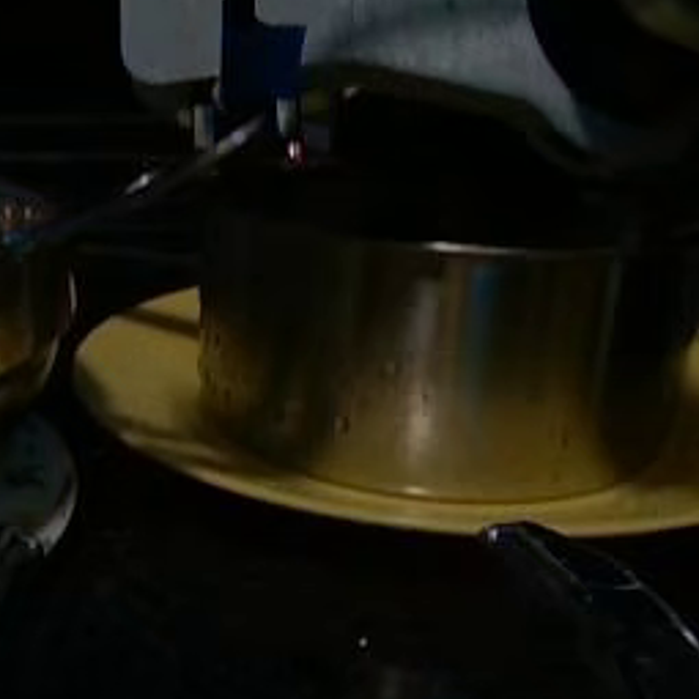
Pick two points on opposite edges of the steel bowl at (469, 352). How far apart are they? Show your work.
Physical span ≈ 12.7 cm
Edge pixels: (204, 308), (677, 387)
Span in the image = √((677 − 204)² + (387 − 308)²) = 480 px
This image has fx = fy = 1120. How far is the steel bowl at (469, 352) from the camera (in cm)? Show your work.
Distance = focal length × physical span ÷ span in the image = 1120 × 12.7 ÷ 480 = 29.6 cm
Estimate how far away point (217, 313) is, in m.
0.312
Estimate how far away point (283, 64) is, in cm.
23.0
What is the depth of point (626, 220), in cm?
26.8
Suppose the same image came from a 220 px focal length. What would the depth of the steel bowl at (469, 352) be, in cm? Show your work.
Distance = focal length × physical span ÷ span in the image = 220 × 12.7 ÷ 480 = 5.8 cm
